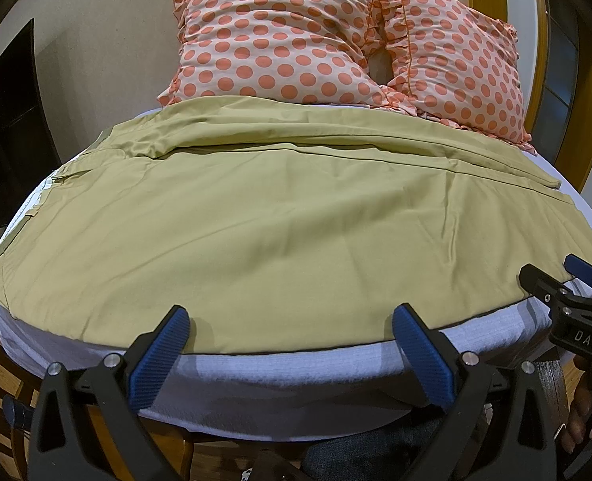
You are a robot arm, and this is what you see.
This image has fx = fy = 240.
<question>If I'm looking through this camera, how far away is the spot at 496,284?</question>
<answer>11.9 cm</answer>
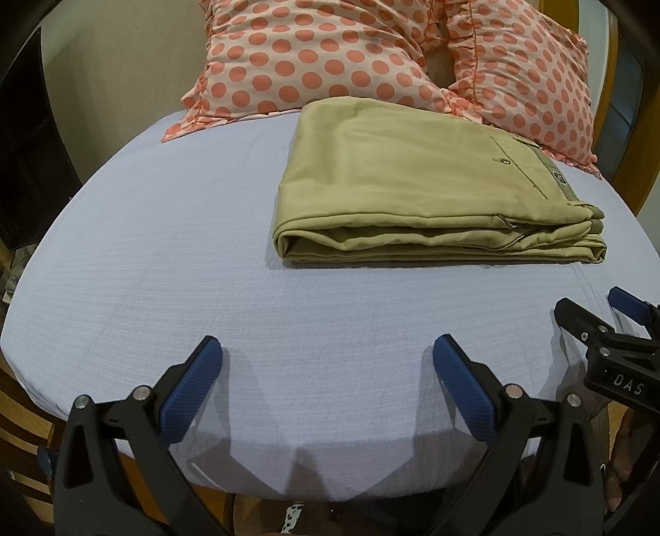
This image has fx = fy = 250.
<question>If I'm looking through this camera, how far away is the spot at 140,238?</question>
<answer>16.1 cm</answer>
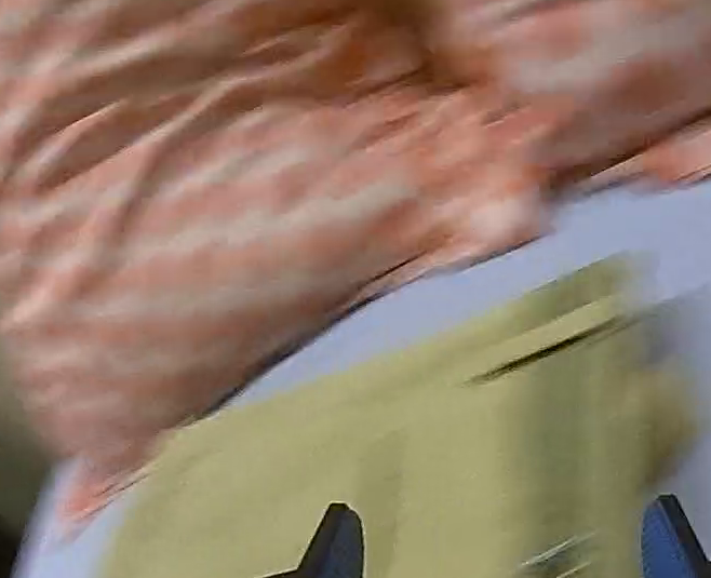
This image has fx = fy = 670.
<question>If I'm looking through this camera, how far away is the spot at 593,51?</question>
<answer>23.2 cm</answer>
